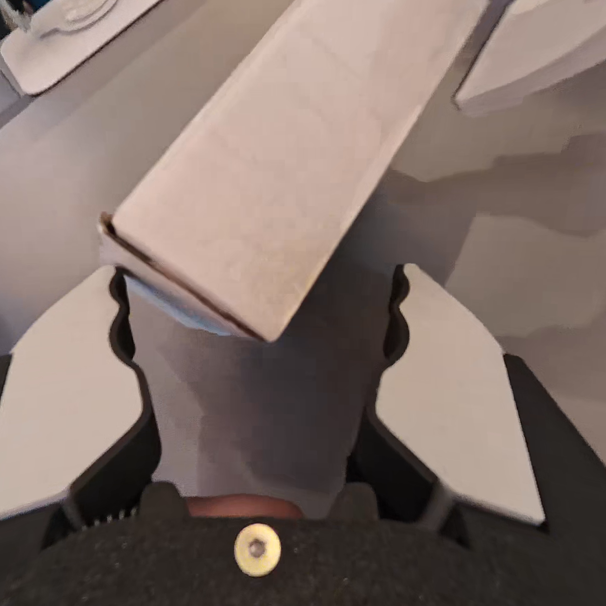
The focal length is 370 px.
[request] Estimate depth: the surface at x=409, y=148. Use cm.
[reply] about 23.1 centimetres
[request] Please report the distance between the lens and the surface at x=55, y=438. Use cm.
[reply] about 6.3 centimetres
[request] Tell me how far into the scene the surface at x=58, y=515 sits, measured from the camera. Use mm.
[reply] about 55 millimetres
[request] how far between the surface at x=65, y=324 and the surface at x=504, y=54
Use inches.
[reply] about 5.1 inches
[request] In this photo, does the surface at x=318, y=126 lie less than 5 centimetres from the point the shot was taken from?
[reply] no
